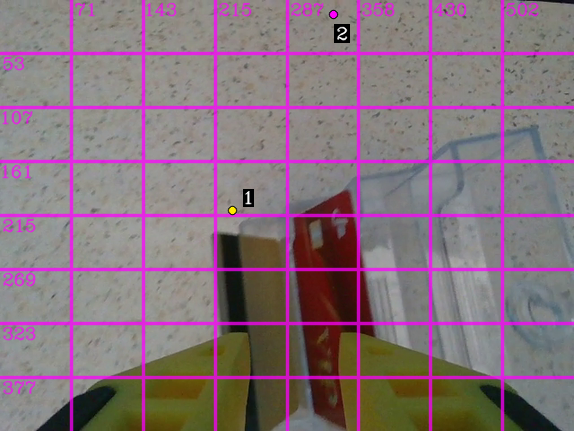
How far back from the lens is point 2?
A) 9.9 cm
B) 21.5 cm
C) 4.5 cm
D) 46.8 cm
B
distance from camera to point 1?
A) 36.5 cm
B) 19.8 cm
B
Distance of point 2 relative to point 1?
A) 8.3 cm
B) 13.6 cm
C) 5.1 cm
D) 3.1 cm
B
